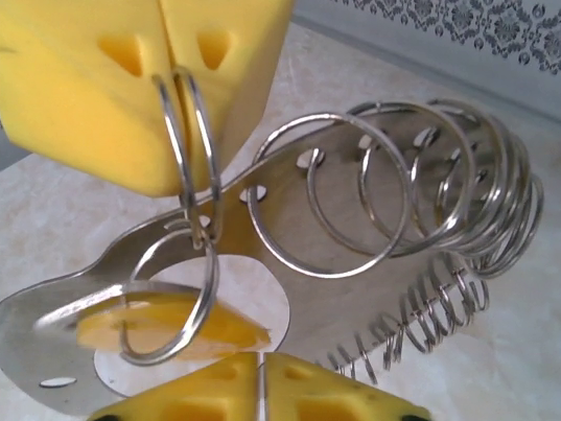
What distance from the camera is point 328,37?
0.71 m

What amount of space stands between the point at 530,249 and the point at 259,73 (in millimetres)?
401

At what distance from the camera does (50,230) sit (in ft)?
1.70

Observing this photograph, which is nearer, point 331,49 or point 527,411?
point 527,411

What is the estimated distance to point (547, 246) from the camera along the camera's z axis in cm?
38.7

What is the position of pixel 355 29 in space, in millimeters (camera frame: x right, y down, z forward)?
(125, -301, 692)

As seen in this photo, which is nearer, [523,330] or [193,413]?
[193,413]

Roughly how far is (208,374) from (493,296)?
0.35 metres

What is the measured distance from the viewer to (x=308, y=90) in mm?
609

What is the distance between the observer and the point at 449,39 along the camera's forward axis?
22.14 inches

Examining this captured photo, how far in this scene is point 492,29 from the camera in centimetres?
50.9

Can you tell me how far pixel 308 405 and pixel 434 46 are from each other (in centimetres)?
61.9

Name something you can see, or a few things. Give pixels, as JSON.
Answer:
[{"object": "flat silvery plate", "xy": [365, 287]}]

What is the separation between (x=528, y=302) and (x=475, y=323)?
1.92 inches

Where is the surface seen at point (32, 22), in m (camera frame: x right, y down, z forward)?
(-0.030, -0.023, 0.048)

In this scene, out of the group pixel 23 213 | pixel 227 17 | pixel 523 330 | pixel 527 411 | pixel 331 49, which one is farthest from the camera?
pixel 331 49

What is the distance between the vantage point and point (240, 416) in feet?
0.21

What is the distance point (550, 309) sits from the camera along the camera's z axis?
350 millimetres
